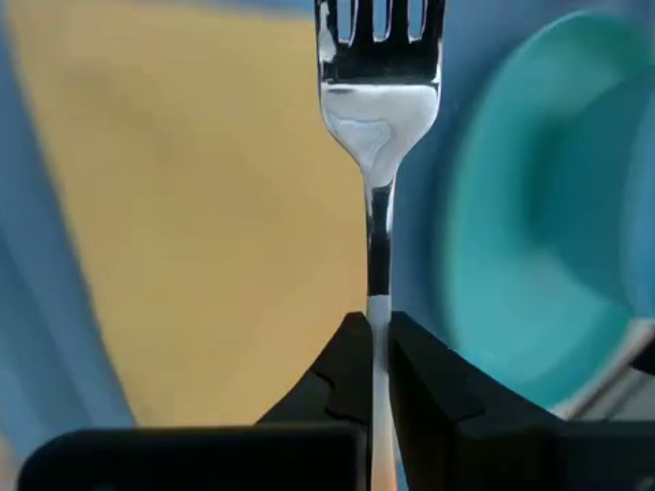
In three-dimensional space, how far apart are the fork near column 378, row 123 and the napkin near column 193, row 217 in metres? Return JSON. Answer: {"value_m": 0.125}
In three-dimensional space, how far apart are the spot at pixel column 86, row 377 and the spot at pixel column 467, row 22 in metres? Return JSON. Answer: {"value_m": 0.272}
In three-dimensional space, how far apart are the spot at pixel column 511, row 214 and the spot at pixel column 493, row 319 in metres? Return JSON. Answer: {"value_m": 0.075}
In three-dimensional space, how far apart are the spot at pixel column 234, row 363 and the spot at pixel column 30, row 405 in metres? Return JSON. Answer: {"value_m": 0.081}
